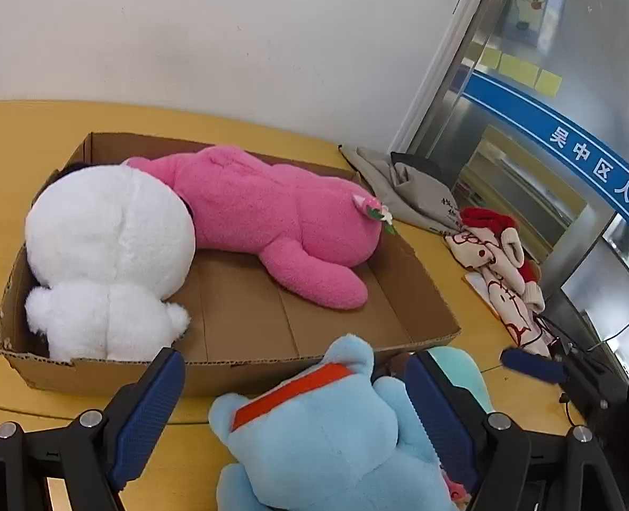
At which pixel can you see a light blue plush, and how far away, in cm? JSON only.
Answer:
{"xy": [334, 468], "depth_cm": 16.6}

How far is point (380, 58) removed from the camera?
0.84 metres

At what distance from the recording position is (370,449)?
0.593ft

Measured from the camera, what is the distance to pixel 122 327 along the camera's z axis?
20.5 centimetres

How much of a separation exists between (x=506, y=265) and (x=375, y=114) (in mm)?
629

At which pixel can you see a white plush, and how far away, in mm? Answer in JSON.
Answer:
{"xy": [111, 256], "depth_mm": 201}

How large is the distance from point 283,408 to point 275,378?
6.4 centimetres

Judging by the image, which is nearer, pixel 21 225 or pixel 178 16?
pixel 21 225

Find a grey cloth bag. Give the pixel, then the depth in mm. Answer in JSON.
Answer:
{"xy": [402, 192], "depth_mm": 734}

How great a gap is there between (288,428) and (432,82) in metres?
1.10

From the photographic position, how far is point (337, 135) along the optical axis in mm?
985

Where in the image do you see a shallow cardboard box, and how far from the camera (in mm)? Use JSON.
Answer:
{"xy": [429, 298], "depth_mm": 396}

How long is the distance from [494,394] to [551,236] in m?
0.52

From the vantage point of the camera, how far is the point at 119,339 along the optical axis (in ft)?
0.67

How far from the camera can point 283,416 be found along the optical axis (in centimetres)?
18.6

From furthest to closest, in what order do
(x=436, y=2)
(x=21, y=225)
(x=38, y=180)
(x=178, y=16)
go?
(x=436, y=2), (x=178, y=16), (x=38, y=180), (x=21, y=225)

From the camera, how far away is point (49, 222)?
18.2cm

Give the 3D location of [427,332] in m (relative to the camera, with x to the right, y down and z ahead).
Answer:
(0.145, 0.098, 0.390)

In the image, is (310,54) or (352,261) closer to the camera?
(352,261)

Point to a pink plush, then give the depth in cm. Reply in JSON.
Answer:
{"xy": [275, 218], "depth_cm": 36.9}

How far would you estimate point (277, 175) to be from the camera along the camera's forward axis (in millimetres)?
402

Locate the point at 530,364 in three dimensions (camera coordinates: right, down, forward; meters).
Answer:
(0.169, 0.082, 0.201)
